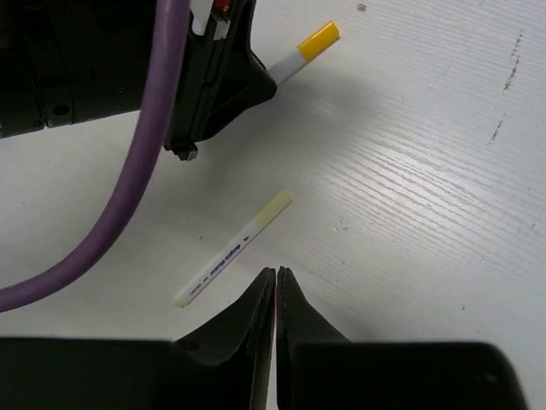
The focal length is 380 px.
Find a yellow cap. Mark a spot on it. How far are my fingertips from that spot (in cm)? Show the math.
Where the fingertips would meet: pixel (276, 277), depth ≈ 14.9 cm
Yellow cap: pixel (327, 36), depth ≈ 26.8 cm
Ahead = object depth - fingertip depth = 26.8 - 14.9 = 11.9 cm
Right of the fingertips ≈ 3.1 cm
Down from the fingertips ≈ -15.9 cm
Total distance = √(ahead² + right² + down²) = √(11.9² + 3.1² + (-15.9)²) = 20.1 cm
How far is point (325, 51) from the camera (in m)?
0.271
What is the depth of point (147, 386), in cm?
3.1
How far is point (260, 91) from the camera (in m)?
0.254
